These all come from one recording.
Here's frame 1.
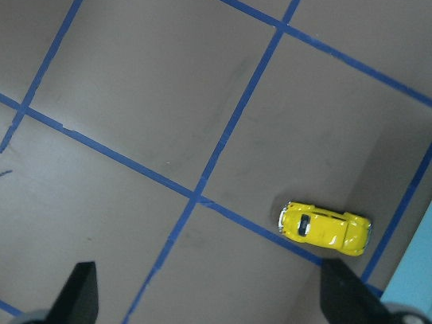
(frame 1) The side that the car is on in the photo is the right.
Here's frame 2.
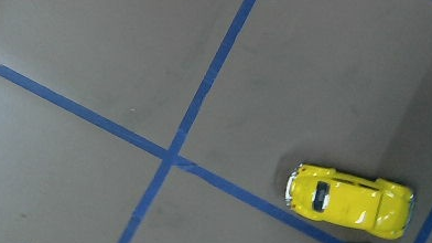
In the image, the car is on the right.
